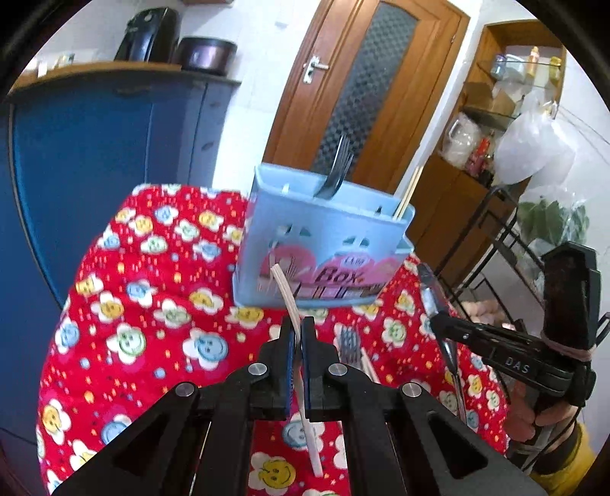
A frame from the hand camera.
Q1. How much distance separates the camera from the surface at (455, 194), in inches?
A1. 35 inches

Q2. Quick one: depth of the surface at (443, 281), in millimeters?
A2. 505 millimeters

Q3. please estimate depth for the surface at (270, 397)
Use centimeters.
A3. 7 centimeters

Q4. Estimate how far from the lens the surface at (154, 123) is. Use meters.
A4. 0.53 meters

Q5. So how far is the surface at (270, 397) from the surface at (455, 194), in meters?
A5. 1.15 meters

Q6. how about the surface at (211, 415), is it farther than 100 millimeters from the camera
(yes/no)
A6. no

